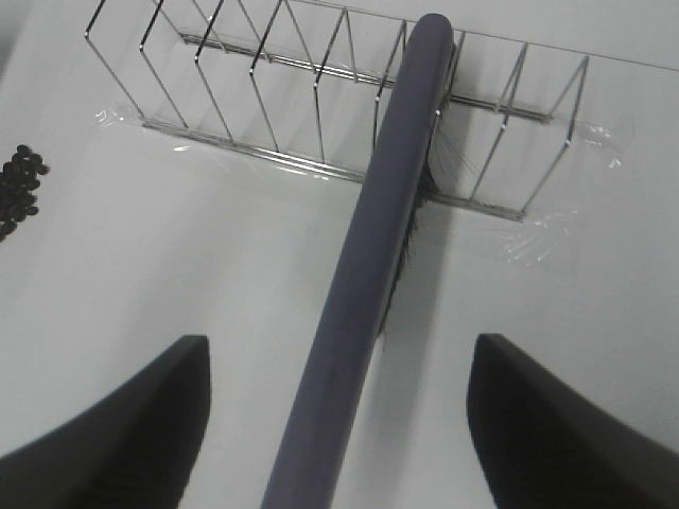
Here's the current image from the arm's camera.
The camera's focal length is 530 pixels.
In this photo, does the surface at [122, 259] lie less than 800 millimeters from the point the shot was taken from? yes
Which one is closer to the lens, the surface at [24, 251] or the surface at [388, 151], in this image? the surface at [388, 151]
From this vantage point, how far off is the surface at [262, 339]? roughly 372 millimeters
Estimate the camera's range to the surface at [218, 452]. roughly 353 millimeters
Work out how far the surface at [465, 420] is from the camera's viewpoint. roughly 351 millimeters
